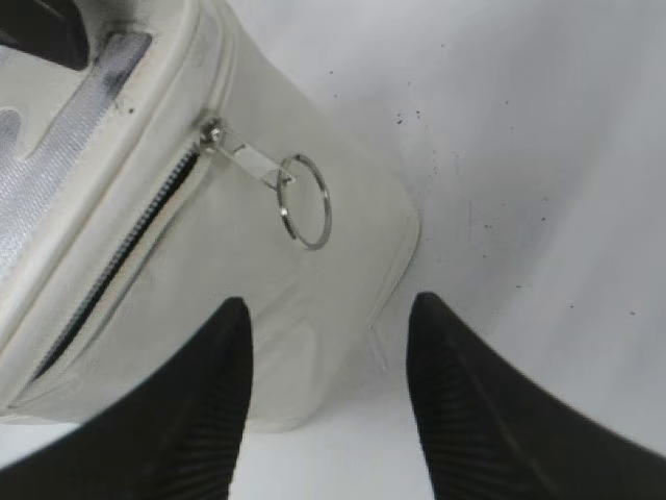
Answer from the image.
estimated depth of the surface at (467, 294): 8.2 inches
the surface at (383, 340) camera distance: 8.5 inches
farther from lens, the surface at (474, 51) or the surface at (258, 466): the surface at (474, 51)
the surface at (383, 340) ↔ the surface at (388, 61) distance: 6.0 inches
estimated depth of the surface at (388, 61): 11.0 inches
line length the surface at (220, 474) to the surface at (387, 124): 8.0 inches
distant one of the surface at (220, 474), the surface at (387, 124): the surface at (387, 124)
